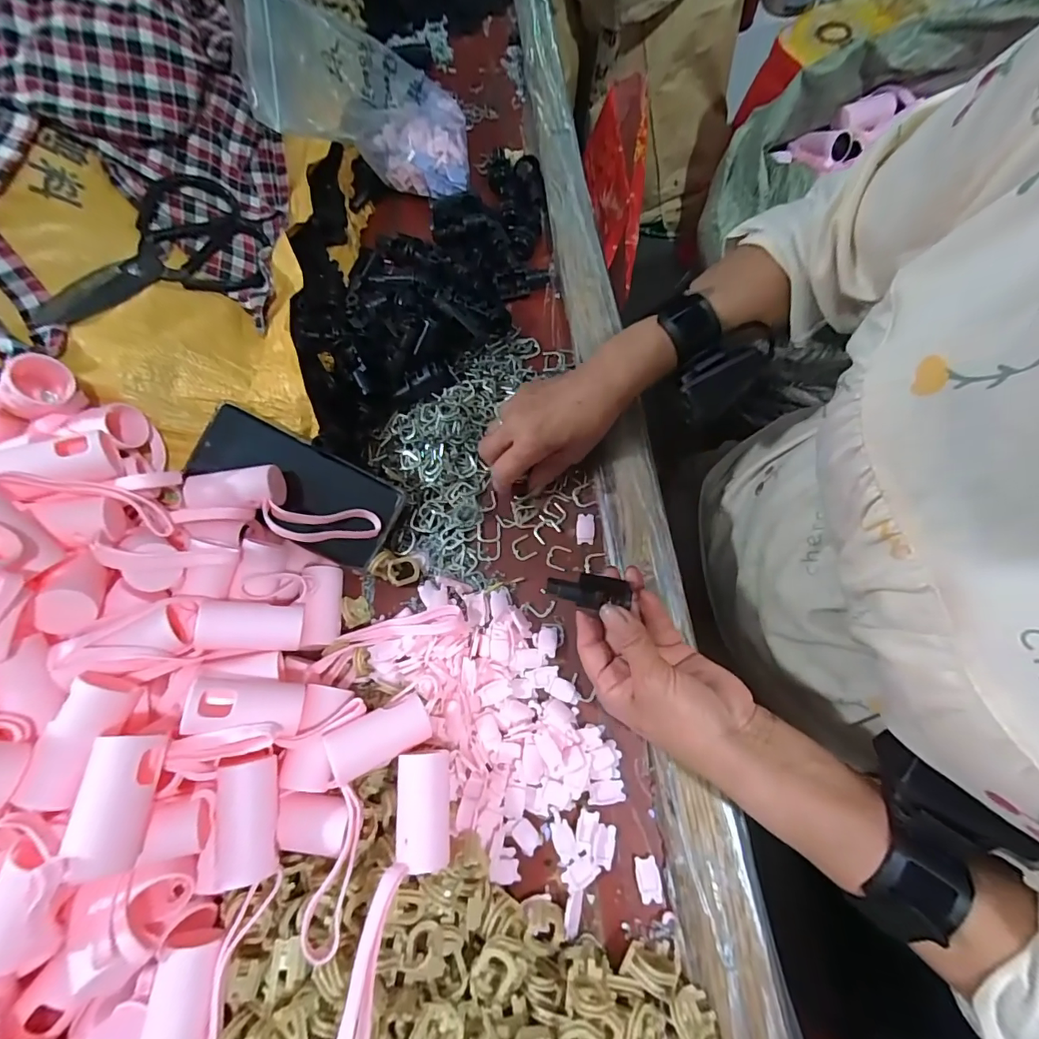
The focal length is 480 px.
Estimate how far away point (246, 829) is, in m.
0.259
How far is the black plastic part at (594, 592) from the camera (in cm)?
30.4
